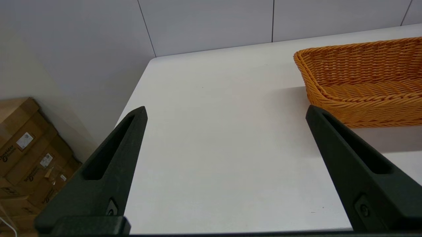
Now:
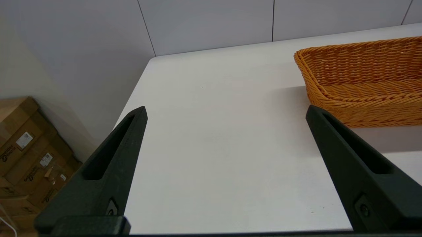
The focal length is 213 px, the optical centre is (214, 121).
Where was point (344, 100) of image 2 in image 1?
[343, 100]
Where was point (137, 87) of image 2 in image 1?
[138, 88]
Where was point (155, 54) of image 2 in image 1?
[155, 55]
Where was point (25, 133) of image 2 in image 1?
[26, 134]
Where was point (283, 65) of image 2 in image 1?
[282, 65]
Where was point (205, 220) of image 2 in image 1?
[205, 219]
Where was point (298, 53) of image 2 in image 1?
[298, 54]
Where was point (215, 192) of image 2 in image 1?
[215, 192]
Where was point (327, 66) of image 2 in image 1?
[326, 67]
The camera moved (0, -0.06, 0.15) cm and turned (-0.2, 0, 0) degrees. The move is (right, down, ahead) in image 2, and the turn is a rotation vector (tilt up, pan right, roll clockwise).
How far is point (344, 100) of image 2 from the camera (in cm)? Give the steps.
Same point in image 1: (343, 100)
Lens distortion: small
Without the rotation = (343, 100) rotated by (0.2, 0, 0) degrees = (343, 99)
Shift in x = 343 − 344 = -1 px, too small to triangulate
Depth ≈ 30.6 cm
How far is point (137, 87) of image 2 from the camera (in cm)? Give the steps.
Same point in image 1: (138, 88)
Lens distortion: small
Without the rotation = (138, 88) rotated by (0.2, 0, 0) degrees = (138, 87)
Shift in x = 138 − 137 = 1 px, too small to triangulate
Depth ≈ 58.7 cm
